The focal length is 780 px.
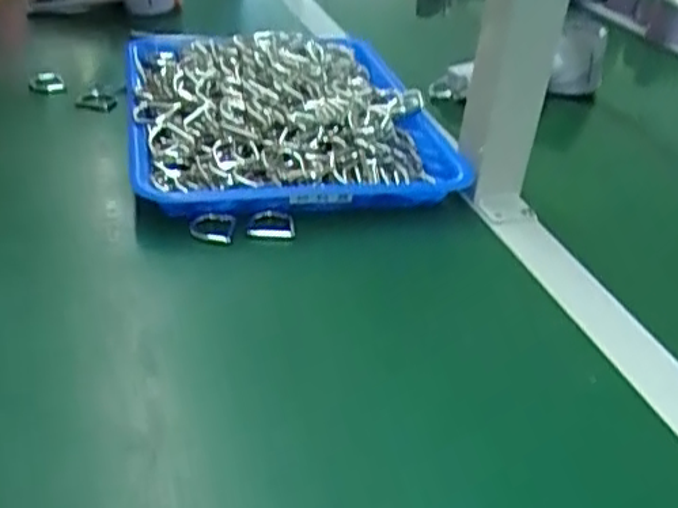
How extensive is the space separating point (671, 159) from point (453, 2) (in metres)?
0.43

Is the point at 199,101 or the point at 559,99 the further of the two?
the point at 559,99

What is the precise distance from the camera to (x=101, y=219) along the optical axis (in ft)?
1.73

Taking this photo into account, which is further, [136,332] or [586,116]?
[586,116]

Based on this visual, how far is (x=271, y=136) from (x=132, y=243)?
0.14 meters

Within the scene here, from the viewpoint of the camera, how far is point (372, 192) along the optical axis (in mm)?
552

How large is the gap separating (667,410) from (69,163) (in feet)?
1.85

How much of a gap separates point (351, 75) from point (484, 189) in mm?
172

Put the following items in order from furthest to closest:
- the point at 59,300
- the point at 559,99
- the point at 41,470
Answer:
1. the point at 559,99
2. the point at 59,300
3. the point at 41,470

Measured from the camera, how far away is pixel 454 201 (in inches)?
22.72

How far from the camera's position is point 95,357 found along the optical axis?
437 mm

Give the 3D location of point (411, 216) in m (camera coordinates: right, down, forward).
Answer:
(0.051, -0.027, 0.557)

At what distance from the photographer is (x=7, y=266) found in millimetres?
451

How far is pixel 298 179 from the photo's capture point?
1.800ft

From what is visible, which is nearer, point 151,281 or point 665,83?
point 151,281

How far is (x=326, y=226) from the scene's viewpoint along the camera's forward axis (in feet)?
1.76

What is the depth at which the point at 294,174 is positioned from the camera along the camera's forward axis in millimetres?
566

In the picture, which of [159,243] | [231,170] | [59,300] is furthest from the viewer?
[231,170]

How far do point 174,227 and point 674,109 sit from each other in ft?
2.26

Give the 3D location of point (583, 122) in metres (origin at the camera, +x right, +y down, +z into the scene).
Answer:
(0.266, -0.143, 0.862)

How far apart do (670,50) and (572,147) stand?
0.961ft

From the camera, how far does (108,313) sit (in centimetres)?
45.2

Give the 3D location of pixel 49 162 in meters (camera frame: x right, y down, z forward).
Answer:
(-0.284, -0.090, 0.748)
